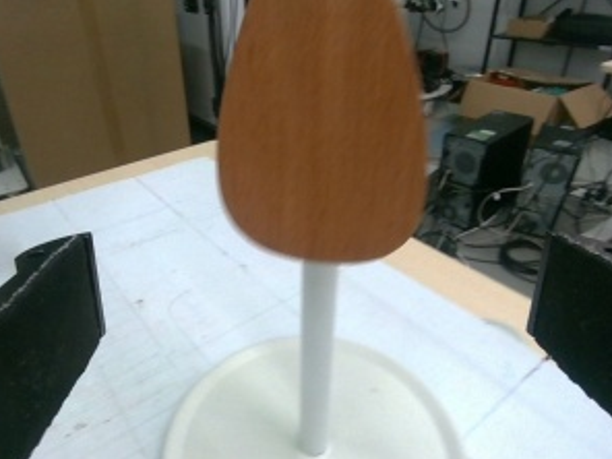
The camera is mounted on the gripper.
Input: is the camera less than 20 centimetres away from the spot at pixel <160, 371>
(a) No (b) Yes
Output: (a)
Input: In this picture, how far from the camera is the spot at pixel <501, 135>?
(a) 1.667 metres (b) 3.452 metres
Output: (a)
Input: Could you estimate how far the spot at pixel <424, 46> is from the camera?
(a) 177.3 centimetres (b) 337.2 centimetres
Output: (b)
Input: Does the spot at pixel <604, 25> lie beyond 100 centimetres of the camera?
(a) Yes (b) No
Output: (a)
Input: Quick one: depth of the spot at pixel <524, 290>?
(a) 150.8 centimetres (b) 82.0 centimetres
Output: (a)
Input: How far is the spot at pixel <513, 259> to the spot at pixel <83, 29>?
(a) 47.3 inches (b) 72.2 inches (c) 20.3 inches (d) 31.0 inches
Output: (b)
